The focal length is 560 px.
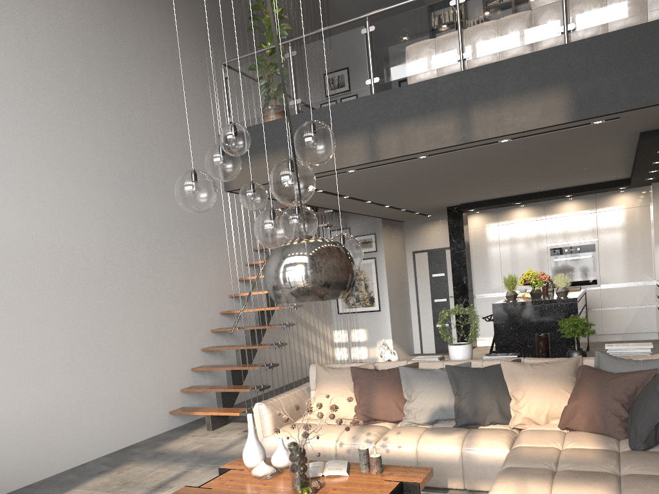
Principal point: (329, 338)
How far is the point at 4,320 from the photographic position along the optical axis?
5.02 m

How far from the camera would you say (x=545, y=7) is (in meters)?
4.53

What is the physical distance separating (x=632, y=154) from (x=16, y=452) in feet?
22.8

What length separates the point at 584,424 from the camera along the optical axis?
381 centimetres

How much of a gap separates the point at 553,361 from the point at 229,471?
2541 millimetres

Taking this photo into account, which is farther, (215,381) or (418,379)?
(215,381)

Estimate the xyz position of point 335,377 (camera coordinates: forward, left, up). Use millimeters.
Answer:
(4941, -54, -339)

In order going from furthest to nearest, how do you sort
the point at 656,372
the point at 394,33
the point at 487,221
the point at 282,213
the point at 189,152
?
the point at 487,221
the point at 189,152
the point at 394,33
the point at 656,372
the point at 282,213

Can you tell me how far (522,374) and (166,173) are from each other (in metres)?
4.96

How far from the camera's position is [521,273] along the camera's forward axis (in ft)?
30.5

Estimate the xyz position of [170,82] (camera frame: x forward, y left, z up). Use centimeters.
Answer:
(707, 200, 322)

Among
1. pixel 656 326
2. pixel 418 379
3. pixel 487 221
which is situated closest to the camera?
pixel 418 379

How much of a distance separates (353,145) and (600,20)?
2.20 meters

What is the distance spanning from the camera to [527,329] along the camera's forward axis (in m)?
6.35

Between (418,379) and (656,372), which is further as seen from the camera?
(418,379)

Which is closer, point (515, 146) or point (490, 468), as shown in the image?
point (490, 468)

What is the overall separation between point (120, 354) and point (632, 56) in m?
5.47

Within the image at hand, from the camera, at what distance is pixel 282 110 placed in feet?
19.8

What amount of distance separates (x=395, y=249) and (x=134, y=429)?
6.20m

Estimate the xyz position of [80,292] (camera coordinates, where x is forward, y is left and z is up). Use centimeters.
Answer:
(575, 254, 47)

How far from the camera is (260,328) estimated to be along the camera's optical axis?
7192 mm

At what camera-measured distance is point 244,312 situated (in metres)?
8.26

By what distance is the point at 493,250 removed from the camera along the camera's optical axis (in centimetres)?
944
